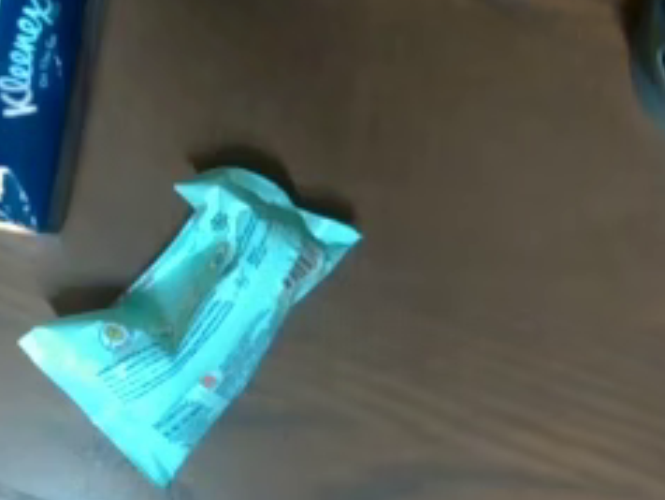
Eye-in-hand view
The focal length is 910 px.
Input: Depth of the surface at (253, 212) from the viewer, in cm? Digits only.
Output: 34.5
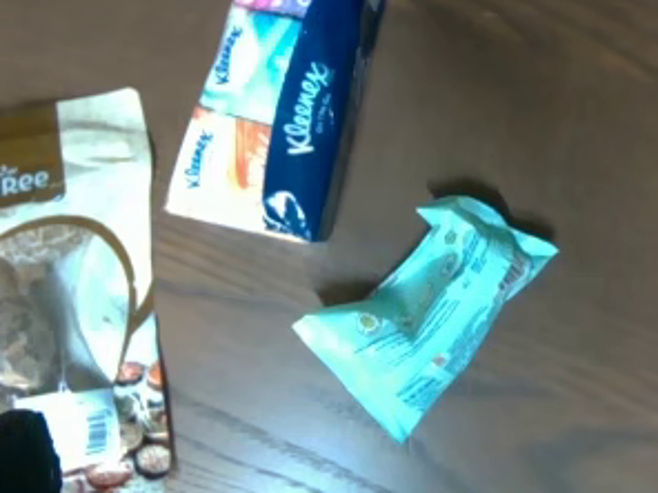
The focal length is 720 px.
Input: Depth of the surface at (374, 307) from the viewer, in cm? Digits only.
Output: 37.0
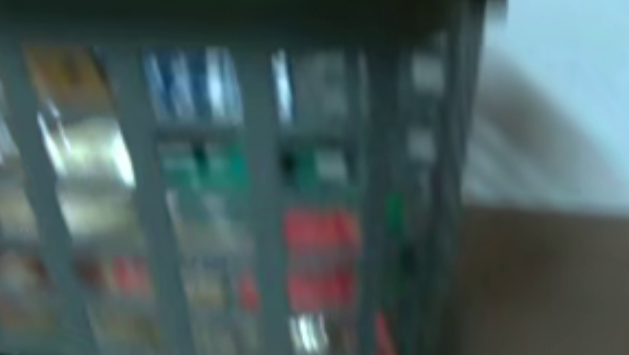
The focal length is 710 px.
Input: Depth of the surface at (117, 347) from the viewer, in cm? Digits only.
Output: 25.7
